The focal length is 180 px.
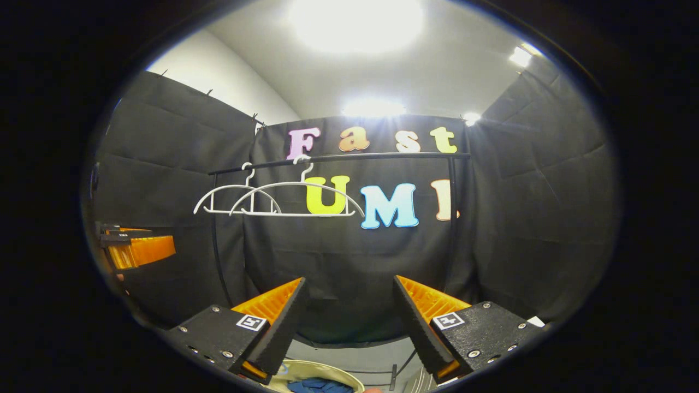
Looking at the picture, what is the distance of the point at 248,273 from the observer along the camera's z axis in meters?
1.02

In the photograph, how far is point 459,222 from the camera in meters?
0.90

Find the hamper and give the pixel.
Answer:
[306, 371]

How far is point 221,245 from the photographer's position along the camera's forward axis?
2.869 ft

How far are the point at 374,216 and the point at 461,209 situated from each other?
54.4 centimetres

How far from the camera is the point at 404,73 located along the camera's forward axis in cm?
174.7

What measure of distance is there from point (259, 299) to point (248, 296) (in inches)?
49.70

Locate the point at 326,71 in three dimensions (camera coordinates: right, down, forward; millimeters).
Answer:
(-343, -2095, 1825)

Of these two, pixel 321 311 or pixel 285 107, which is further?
pixel 285 107

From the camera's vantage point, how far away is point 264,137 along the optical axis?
134.3 cm

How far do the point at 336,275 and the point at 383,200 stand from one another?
1.882 feet

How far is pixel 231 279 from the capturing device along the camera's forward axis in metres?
0.84

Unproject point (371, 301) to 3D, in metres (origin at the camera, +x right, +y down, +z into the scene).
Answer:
(0.116, 0.655, 0.851)

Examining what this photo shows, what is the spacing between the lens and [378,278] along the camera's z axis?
88.6 centimetres

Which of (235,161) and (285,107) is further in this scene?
(285,107)

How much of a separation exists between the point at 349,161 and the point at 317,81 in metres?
2.04

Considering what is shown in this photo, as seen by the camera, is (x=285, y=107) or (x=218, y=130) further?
(x=285, y=107)

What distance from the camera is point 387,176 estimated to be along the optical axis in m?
1.07
